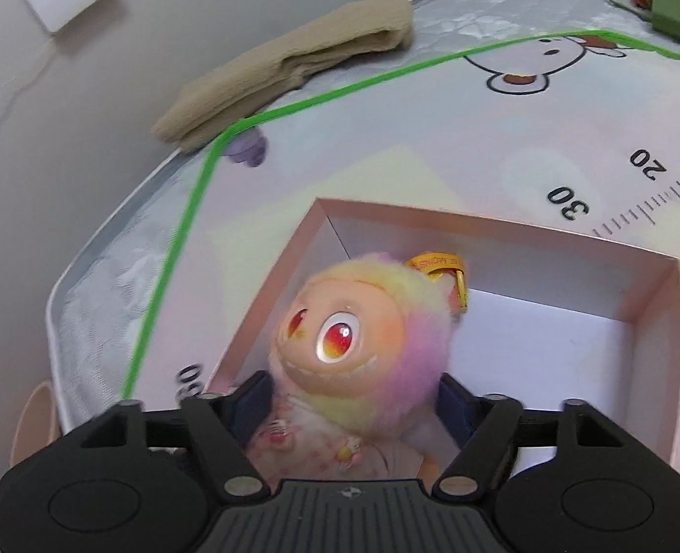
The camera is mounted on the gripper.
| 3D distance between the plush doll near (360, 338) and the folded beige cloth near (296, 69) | 44.7 centimeters |
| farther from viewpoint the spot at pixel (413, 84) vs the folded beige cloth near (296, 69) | the folded beige cloth near (296, 69) |
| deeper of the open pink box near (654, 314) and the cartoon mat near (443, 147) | the cartoon mat |
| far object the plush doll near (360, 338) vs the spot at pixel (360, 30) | the spot at pixel (360, 30) |
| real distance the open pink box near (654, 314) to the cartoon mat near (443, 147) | 21.7 centimeters |
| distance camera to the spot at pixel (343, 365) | 13.7 centimeters |
